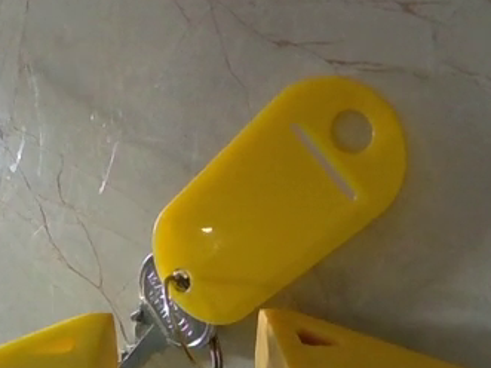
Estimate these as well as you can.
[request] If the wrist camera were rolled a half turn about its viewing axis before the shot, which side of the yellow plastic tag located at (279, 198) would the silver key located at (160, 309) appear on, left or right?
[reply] Right.
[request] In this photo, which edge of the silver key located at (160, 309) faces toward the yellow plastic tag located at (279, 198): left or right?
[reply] Right.
